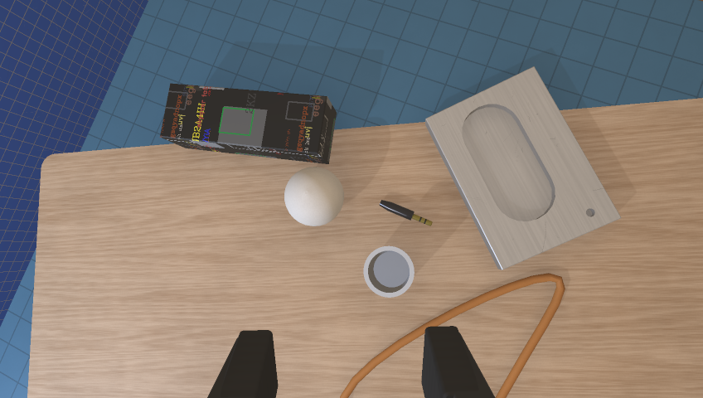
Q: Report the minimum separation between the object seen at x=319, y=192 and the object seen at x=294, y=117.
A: ~0.6 cm
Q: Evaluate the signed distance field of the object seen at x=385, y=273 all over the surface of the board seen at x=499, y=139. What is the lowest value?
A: ~4.9 cm
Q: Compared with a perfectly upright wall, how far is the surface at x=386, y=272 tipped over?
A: ~90 degrees
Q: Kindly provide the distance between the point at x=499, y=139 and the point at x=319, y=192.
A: ~12.5 cm
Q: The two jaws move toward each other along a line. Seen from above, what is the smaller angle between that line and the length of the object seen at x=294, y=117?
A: ~9 degrees
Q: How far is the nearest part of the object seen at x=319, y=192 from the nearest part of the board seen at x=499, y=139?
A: ~7.0 cm
